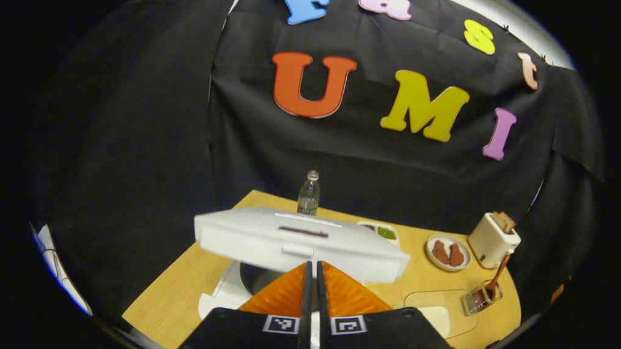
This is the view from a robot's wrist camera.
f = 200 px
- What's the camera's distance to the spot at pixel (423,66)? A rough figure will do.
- 522 millimetres
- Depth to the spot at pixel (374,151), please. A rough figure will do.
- 713 millimetres
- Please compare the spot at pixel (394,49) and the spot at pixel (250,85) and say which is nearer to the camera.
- the spot at pixel (394,49)
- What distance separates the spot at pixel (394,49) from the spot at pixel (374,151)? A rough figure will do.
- 459 millimetres
